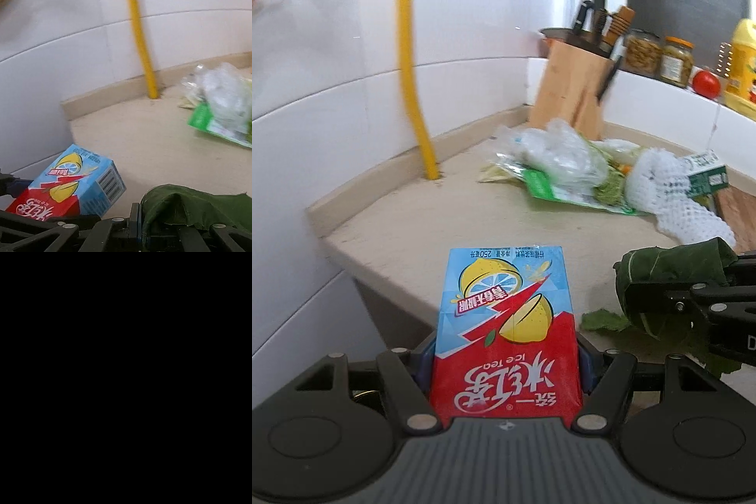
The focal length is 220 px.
Q1. Am I right that the spot at x=76, y=233 is closer to the camera than the spot at x=137, y=19, or not? (Y/N)
A1. Y

Q2. Straight-line distance, the spot at x=137, y=19 to the green leaf at x=194, y=209? [m] Tell me briefly.
A2. ~0.414 m

Q3. The green leaf at x=194, y=209 closer than 0.14 m to the lens? (Y/N)
A3. Y

Q4. Which one is less deep in the scene, the spot at x=74, y=67 or the spot at x=239, y=24? Answer in a sentence.
A4. The spot at x=74, y=67 is nearer the lens.

Q5. checking depth order, the spot at x=110, y=232 or the spot at x=131, y=41 nearer the camera? Answer in a sentence.
A5. The closer one is the spot at x=110, y=232.

Q6. How far away does the spot at x=50, y=72 sit from the point where this was shot? [m] Tell me briefly.
A6. 0.431 m or so.

Q7. dist the spot at x=131, y=41 to the spot at x=239, y=24? [m] Tell me briefly.
A7. Estimated: 0.312 m.

